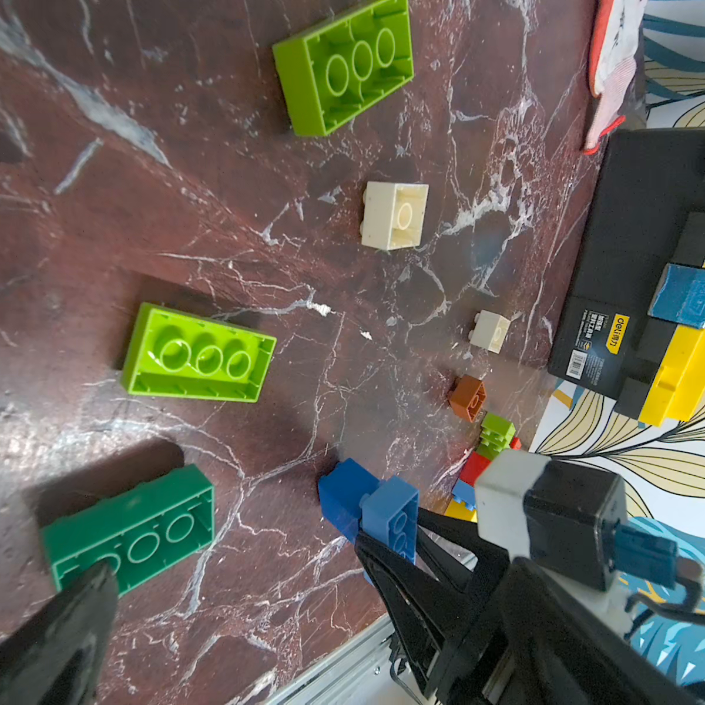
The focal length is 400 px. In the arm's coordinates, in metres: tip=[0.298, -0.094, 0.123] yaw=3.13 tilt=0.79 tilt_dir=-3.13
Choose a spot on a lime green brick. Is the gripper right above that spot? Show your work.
Lime green brick: at (343, 62)
Where the gripper would land: (126, 397)
Error right in the image ≈ 0.102 m
Error up in the image ≈ 0.115 m
Image right, in the arm's axes = (cos(yaw), sin(yaw)) = (cos(3.13), sin(3.13)) = (-1.000, 0.012)
Image up, in the arm's axes = (-sin(yaw), cos(yaw)) = (-0.012, -1.000)
Move = error right × image right + error up × image up = 0.102 × (-1.000, 0.012) + 0.115 × (-0.012, -1.000) = (-0.103, -0.114) m
Goal = tip + move = (0.298, -0.094) + (-0.103, -0.114) = (0.195, -0.208) m
Distance to move = √((-0.103)² + (-0.114)²) = 0.154 m
Lined up (within 0.02 m)? 0.154 ≥ 0.02, so no
